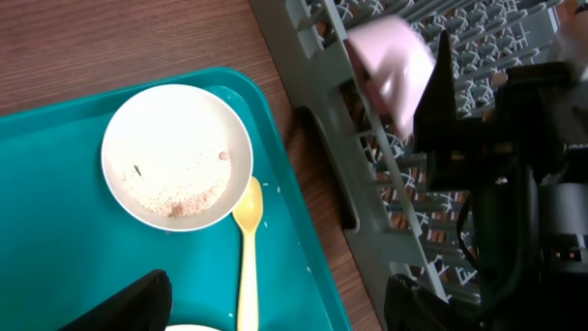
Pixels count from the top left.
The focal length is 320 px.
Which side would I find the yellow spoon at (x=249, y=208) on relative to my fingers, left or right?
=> It's left for the yellow spoon at (x=249, y=208).
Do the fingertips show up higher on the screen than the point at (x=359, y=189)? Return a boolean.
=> False.
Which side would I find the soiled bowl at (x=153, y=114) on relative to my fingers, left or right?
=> It's left for the soiled bowl at (x=153, y=114).
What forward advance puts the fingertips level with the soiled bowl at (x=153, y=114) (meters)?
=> 0.194 meters from the fingertips.
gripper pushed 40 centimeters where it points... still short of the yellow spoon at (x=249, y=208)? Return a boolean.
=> False
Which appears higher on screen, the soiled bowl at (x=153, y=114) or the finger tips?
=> In the camera image, the soiled bowl at (x=153, y=114) appears higher than the finger tips.
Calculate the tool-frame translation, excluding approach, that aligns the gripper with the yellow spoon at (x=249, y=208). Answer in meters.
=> Go 0.029 meters left and 0.096 meters down.
